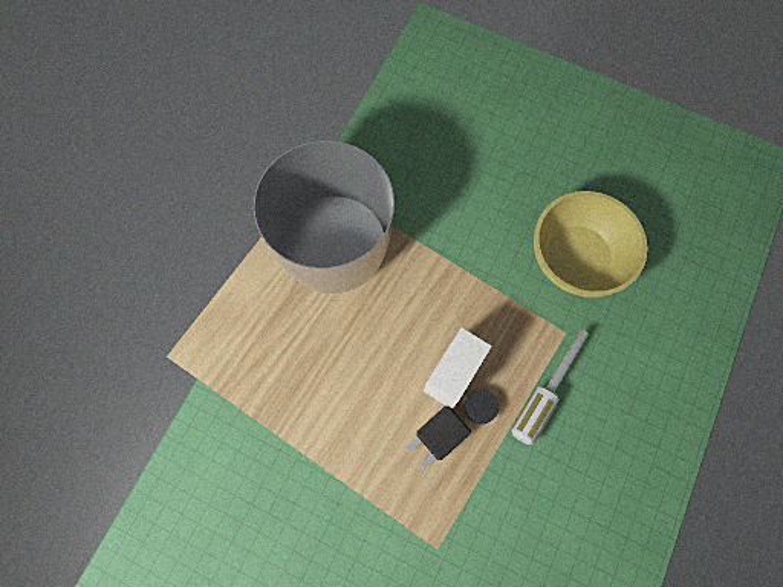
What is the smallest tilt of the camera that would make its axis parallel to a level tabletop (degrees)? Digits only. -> 73
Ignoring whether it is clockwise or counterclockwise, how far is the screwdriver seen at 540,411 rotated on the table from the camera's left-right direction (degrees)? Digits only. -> 56
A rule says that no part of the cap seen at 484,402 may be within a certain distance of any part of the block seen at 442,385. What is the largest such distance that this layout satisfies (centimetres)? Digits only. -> 0.8
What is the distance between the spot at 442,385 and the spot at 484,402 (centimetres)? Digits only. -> 6.9
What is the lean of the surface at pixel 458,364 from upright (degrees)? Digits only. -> 90
